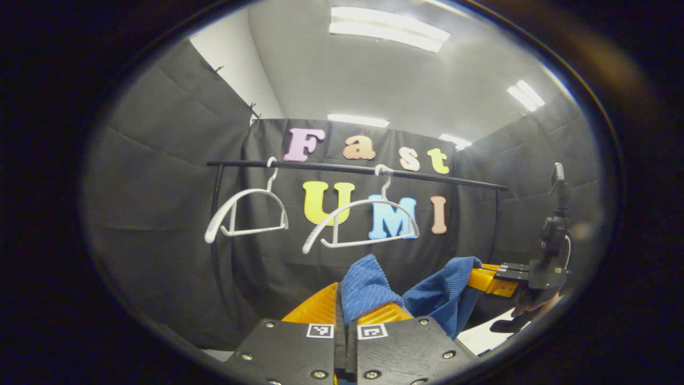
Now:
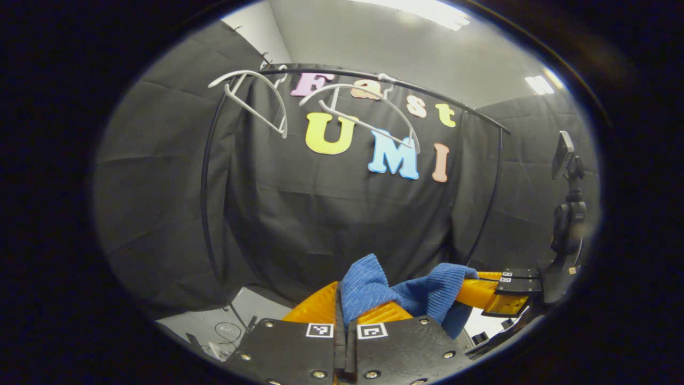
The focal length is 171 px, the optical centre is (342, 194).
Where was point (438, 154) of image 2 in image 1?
[435, 207]
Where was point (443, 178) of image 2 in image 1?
[443, 229]
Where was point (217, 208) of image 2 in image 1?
[225, 276]
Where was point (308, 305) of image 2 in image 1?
on the gripper
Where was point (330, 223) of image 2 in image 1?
hidden
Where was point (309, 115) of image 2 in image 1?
[305, 185]
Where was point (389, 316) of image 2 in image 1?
on the gripper
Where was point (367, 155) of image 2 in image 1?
[367, 223]
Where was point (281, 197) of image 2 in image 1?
[288, 269]
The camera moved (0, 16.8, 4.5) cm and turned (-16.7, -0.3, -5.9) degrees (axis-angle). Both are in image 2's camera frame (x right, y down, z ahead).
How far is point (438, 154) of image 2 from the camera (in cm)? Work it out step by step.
Match in image 1: (435, 207)
Lens distortion: too large to triangulate
Depth ≈ 96.4 cm
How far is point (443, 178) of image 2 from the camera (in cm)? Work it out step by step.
Match in image 1: (443, 229)
Lens distortion: too large to triangulate
Depth ≈ 98.5 cm
